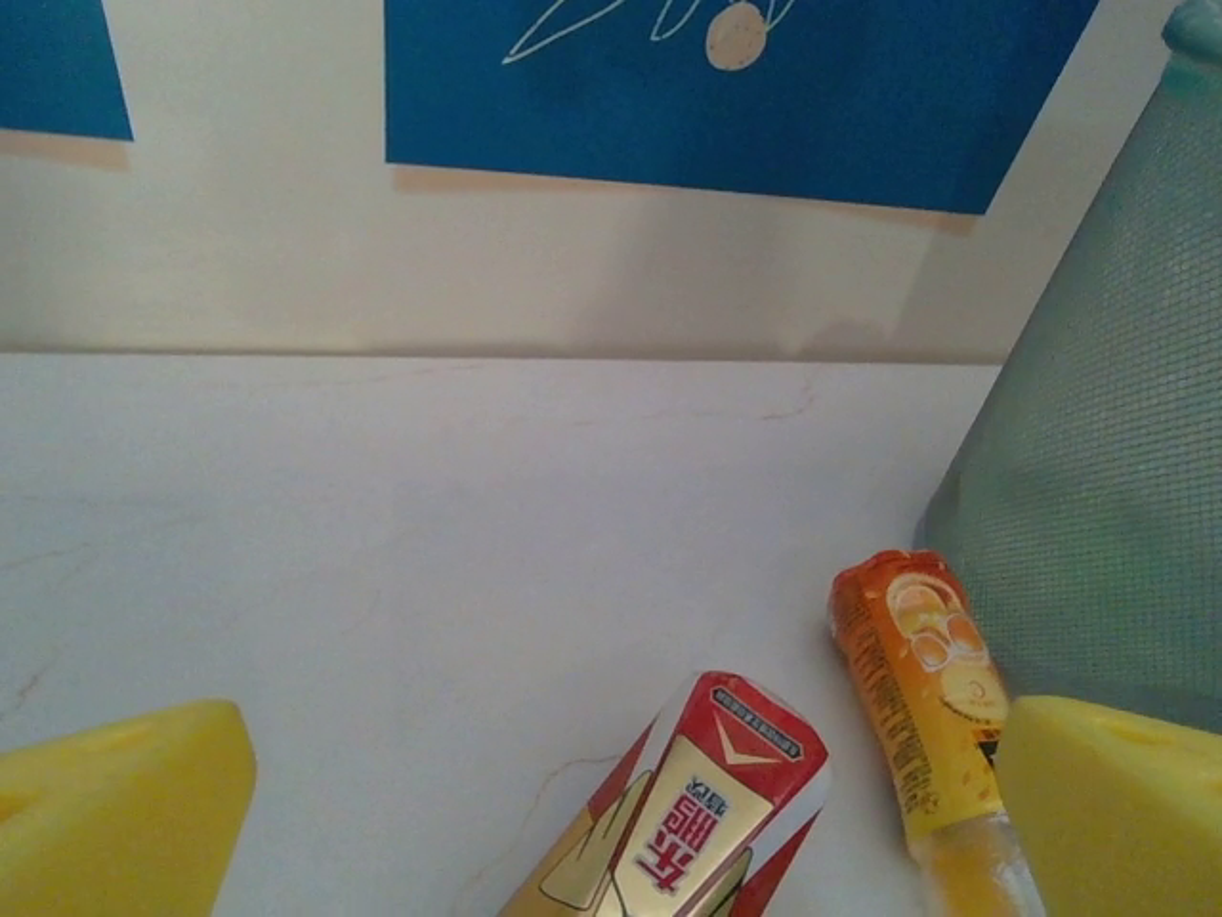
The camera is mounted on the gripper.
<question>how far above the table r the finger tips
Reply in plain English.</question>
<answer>I'd estimate 8.4 inches.</answer>
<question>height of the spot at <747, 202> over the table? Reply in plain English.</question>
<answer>It's 4.7 inches up.</answer>
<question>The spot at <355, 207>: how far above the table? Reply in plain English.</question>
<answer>It's 3.9 inches up.</answer>
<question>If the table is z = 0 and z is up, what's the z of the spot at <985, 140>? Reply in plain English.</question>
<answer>It's 7.0 inches up.</answer>
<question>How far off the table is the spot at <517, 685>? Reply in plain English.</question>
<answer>Its height is 0.0 inches.</answer>
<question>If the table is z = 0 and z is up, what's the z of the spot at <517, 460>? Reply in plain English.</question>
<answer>Its height is 0.0 inches.</answer>
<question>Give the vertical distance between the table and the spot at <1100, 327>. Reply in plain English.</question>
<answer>Its height is 7.0 inches.</answer>
